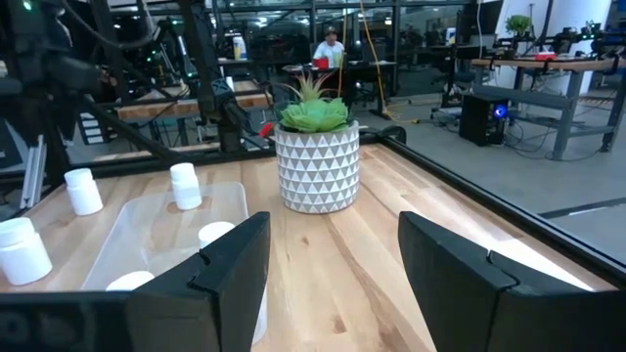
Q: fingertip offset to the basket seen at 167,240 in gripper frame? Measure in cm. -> Left by 20.9cm, down by 18.2cm, forward by 28.3cm
